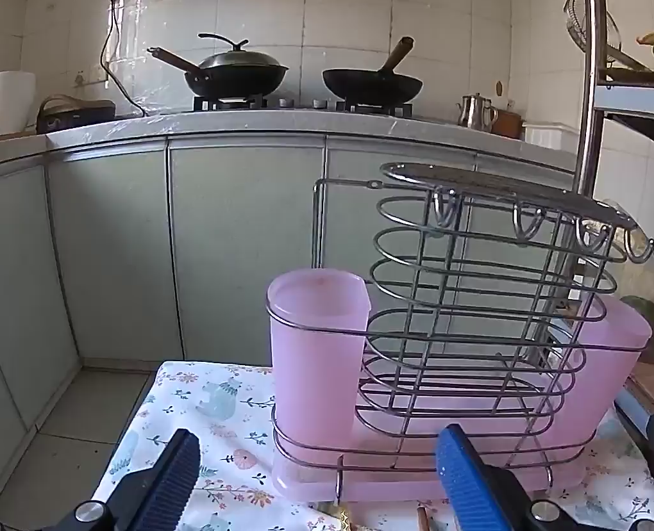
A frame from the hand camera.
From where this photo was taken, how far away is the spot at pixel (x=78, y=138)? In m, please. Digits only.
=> 0.848
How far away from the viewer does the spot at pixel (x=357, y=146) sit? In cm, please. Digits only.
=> 93.7
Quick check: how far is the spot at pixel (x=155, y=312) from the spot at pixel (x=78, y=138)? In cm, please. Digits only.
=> 54.0
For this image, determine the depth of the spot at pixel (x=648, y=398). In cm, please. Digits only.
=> 35.4
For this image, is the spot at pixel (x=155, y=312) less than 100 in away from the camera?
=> Yes
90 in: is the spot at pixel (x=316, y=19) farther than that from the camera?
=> No
